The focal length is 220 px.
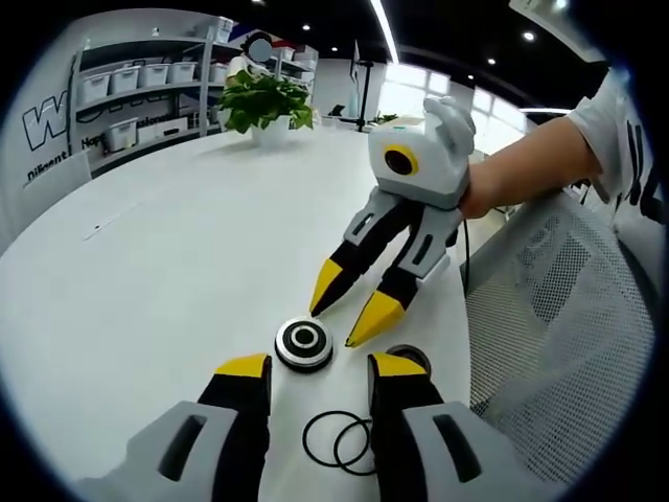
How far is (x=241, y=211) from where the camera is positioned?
0.319m

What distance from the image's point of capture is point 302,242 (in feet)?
0.902

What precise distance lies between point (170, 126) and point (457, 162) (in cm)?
260.5

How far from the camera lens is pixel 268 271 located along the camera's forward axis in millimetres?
225

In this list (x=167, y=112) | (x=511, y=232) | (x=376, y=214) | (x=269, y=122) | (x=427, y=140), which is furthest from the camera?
(x=167, y=112)

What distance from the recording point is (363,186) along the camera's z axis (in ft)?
1.551

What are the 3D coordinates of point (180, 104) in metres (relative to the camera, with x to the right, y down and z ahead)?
(-1.752, -1.768, 1.690)

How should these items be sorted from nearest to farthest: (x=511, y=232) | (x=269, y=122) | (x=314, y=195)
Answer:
(x=511, y=232) < (x=314, y=195) < (x=269, y=122)

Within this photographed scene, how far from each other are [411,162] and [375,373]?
12.8 cm

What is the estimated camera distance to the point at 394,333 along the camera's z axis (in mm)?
185

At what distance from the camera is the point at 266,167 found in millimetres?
512

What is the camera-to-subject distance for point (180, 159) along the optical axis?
0.577 meters

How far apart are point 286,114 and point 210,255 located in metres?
0.657

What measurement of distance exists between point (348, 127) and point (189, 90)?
1.879 metres

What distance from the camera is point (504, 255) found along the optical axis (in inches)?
8.97

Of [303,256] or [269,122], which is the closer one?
[303,256]

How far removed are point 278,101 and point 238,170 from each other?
32.3cm

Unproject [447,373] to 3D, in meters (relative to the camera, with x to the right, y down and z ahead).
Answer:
(0.103, 0.103, 0.151)

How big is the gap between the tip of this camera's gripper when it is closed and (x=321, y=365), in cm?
3.7

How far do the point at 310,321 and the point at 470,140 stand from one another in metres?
0.177

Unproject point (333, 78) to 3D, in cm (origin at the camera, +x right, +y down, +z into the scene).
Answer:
(10.0, -393.5, 381.3)

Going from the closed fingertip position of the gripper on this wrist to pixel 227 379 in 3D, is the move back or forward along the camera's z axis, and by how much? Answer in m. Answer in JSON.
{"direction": "back", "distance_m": 0.038}

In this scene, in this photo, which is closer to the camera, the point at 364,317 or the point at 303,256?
the point at 364,317

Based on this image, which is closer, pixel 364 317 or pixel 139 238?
pixel 364 317

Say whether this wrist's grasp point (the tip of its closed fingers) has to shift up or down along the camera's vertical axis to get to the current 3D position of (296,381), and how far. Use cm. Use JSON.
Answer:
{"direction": "down", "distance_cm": 3.3}

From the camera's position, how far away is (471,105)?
3354mm

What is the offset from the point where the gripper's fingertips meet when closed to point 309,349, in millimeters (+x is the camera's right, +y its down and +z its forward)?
(-17, 7, 27)
